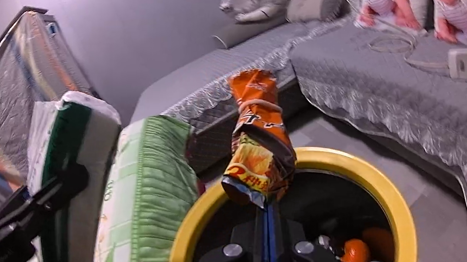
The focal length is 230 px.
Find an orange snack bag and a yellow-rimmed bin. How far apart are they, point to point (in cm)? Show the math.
Orange snack bag: at (260, 152), depth ≈ 13.5 cm
Yellow-rimmed bin: at (397, 196), depth ≈ 19.4 cm
Gap in the image plane ≈ 14.2 cm
Depth gap = 19.4 - 13.5 = 5.9 cm
Distance = √(gap in the image plane² + depth gap²) = √(14.2² + 5.9²) = 15.4 cm
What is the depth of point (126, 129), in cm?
61.5
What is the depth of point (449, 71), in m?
0.425
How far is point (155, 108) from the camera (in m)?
1.128
